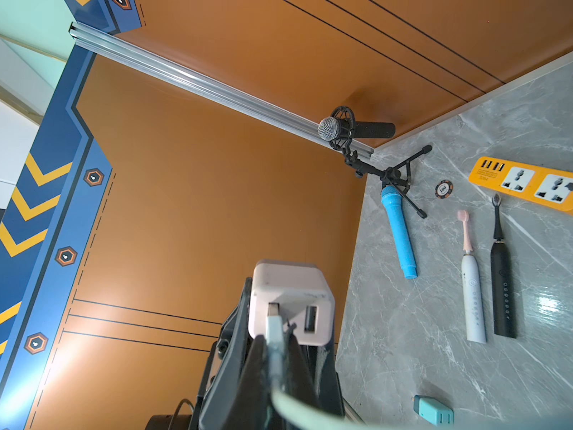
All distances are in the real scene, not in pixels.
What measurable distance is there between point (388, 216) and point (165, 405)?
0.755 meters

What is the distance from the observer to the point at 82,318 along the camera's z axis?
585 millimetres

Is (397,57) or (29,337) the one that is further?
(29,337)

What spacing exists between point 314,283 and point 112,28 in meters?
0.818

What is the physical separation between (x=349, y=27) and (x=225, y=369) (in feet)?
1.815

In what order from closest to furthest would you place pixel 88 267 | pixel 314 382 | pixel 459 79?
pixel 314 382 < pixel 459 79 < pixel 88 267

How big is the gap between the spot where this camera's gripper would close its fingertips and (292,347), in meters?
0.012

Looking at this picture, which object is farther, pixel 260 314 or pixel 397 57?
pixel 397 57

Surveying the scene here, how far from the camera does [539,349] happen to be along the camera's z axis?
1.178 ft

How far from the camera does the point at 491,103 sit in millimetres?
504

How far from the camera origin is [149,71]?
658 mm

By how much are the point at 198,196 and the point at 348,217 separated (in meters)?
0.514

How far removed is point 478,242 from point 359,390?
1.478 ft

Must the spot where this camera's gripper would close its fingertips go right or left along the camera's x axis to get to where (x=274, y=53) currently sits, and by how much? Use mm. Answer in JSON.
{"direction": "left", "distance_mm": 26}

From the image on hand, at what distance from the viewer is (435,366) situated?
482mm

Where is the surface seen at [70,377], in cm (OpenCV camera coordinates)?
(-53.0, 37.0, 57.2)

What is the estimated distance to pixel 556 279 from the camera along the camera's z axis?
0.360m

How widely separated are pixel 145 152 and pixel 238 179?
10.56 inches

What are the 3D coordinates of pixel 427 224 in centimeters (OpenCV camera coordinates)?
(32.5, 1.9, 57.6)

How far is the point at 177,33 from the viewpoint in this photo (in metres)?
0.563

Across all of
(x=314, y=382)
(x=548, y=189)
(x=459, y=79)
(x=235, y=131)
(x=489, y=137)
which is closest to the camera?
(x=314, y=382)

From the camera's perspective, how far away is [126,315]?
2.032 feet

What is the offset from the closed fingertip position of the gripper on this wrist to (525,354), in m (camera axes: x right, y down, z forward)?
(0.349, 0.140, 0.274)

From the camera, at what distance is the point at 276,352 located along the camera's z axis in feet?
0.270

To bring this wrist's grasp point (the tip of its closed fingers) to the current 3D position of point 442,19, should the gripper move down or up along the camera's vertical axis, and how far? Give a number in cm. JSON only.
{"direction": "up", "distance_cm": 36.0}

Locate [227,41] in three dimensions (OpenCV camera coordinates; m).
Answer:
(-0.140, -0.382, 0.556)

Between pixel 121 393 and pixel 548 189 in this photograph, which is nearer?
pixel 548 189
